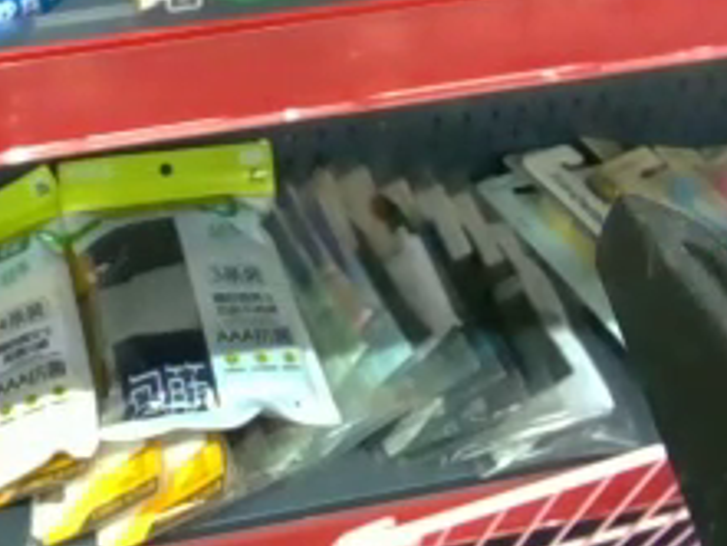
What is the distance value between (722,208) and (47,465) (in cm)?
52.8

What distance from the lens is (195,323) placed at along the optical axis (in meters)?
0.641

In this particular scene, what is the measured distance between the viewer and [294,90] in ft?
1.236

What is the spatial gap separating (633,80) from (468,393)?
1.077ft

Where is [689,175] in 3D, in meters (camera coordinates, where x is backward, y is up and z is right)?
(-0.889, 0.073, 0.235)

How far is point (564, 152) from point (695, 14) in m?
0.464

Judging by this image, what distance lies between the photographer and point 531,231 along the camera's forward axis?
82.3 cm

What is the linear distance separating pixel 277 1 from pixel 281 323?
0.318 meters

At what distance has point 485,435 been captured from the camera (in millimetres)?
709

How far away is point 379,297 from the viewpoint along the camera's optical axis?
73.1 cm

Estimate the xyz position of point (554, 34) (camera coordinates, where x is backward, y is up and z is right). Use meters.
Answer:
(-0.409, 0.084, 0.065)

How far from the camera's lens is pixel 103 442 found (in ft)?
2.033

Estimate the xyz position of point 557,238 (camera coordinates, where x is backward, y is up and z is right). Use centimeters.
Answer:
(-82.3, 2.4, 13.2)

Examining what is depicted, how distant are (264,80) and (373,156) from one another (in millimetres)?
462

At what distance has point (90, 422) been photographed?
611 mm

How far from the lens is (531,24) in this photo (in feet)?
1.325

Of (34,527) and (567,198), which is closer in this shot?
(34,527)

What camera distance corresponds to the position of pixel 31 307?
0.661 m

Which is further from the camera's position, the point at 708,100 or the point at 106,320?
the point at 708,100

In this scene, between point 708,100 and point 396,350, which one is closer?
point 396,350

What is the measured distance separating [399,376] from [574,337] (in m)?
0.131
